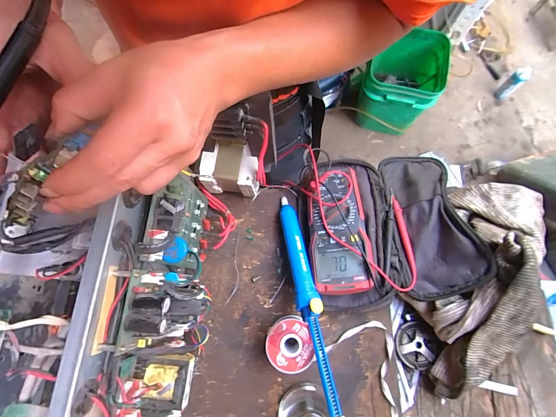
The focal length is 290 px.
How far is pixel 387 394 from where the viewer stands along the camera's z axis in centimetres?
38.0

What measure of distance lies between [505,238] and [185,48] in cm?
39.8

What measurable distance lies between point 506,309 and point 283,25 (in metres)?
0.379

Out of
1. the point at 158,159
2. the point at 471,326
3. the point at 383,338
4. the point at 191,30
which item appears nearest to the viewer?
the point at 158,159

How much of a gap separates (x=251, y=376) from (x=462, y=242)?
0.351 m

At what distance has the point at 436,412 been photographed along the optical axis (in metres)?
0.380

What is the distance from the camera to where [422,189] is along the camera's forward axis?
1.458 feet

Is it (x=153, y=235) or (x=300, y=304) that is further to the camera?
(x=300, y=304)

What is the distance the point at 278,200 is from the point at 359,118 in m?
1.132

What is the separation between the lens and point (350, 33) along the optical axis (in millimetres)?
279

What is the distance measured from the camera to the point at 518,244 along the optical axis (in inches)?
12.47

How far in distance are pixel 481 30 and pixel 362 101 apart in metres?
0.912

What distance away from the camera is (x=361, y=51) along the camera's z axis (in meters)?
0.295

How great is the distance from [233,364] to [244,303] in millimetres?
85

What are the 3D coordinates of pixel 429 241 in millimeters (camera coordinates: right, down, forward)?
(222, 48, 405)

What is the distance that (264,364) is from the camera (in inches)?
16.24

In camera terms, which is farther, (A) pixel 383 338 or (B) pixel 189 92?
(A) pixel 383 338

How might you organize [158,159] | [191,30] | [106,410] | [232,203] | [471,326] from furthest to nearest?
1. [232,203]
2. [471,326]
3. [191,30]
4. [106,410]
5. [158,159]

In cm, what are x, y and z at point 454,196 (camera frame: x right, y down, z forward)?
(26.8, -1.7, 42.3)

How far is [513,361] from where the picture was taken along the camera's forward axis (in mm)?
388

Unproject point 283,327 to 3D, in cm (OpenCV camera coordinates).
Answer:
(0.8, 15.4, 36.0)

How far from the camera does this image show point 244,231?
0.459 metres
